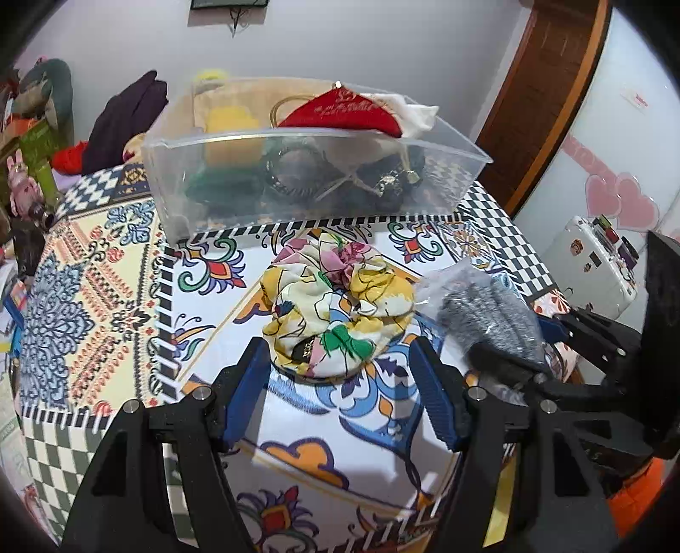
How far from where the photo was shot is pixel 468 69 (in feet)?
4.512

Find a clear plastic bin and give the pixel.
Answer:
(306,183)

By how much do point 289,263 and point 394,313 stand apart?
0.205 feet

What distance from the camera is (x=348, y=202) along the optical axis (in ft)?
0.609

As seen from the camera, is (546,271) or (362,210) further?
(546,271)

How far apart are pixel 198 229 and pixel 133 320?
0.243 feet

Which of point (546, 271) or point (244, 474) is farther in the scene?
point (546, 271)

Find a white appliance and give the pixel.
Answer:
[595,263]

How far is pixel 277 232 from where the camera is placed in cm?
17.8

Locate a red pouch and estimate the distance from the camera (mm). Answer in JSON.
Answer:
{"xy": [344, 112], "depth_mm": 140}

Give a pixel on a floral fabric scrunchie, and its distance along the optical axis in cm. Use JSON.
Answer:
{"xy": [338, 304], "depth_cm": 15.2}

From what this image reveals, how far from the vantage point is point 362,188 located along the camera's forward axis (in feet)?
0.583

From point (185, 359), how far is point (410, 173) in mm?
188

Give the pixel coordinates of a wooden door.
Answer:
[539,85]

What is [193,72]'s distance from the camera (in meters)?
0.916

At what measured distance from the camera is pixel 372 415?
118mm

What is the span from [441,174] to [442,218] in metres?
0.062

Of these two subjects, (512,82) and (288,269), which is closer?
(288,269)

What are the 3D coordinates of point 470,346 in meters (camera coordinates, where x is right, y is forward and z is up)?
(0.080, 0.143, -0.044)

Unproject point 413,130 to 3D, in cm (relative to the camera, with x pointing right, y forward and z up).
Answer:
(5.8, 17.8, 11.3)

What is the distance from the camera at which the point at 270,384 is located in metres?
0.117

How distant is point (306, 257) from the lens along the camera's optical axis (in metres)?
0.145
